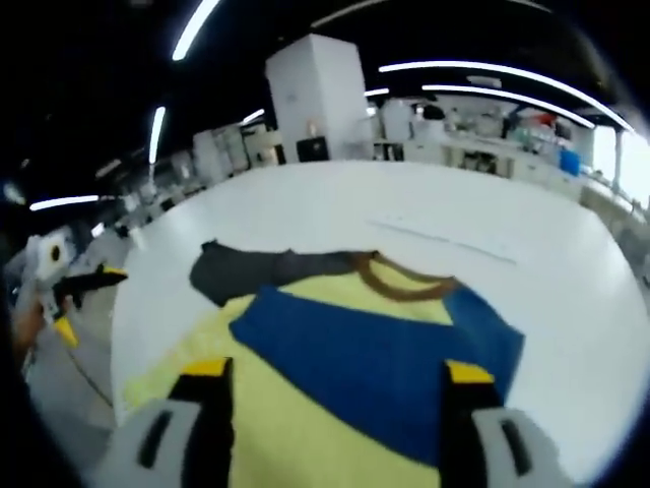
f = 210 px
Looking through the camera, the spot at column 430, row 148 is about 1779 mm away.
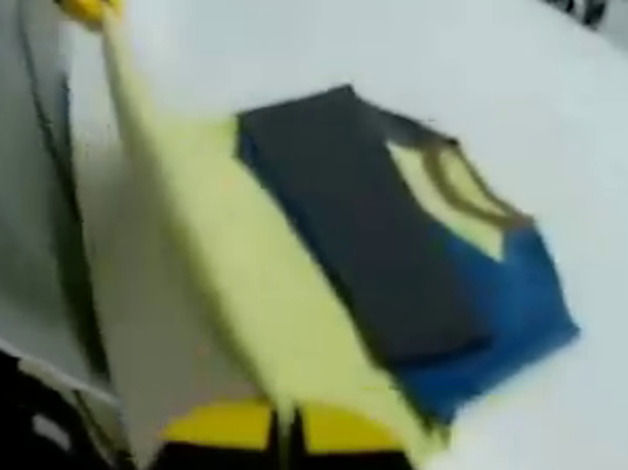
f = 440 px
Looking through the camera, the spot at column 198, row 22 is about 589 mm away.
